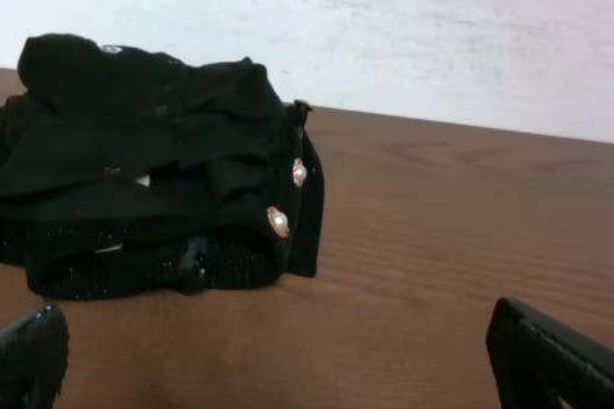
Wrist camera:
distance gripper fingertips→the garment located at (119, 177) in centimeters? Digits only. 23.0
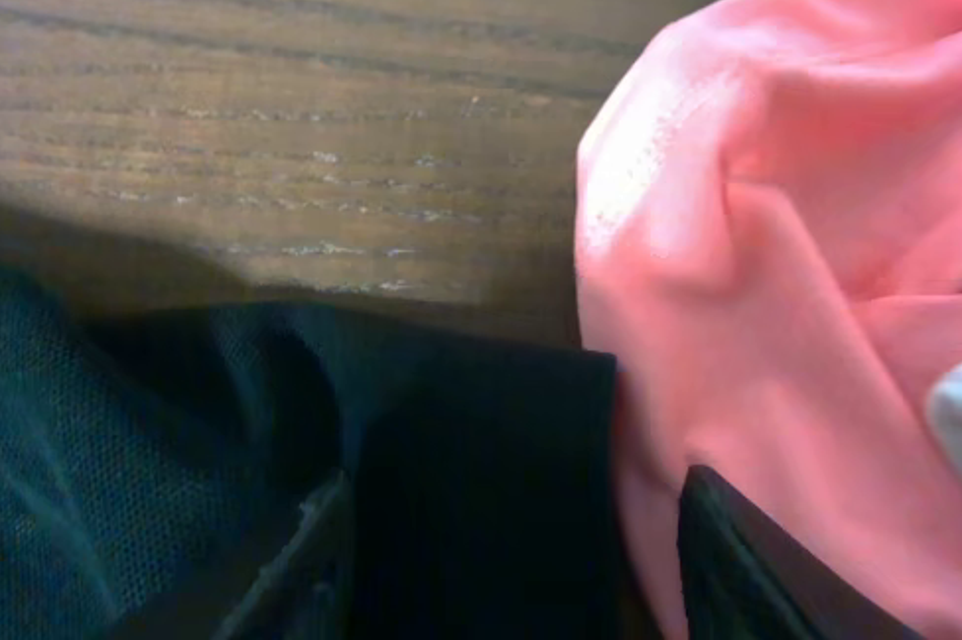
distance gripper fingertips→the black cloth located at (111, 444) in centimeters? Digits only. 5.9
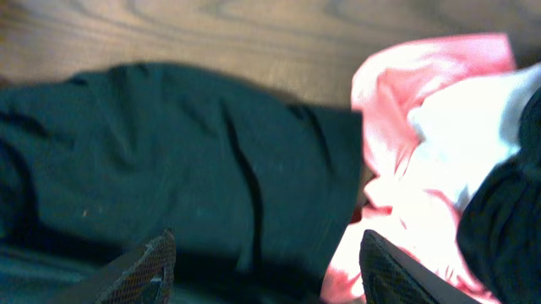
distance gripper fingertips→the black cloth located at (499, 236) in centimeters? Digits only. 18.2
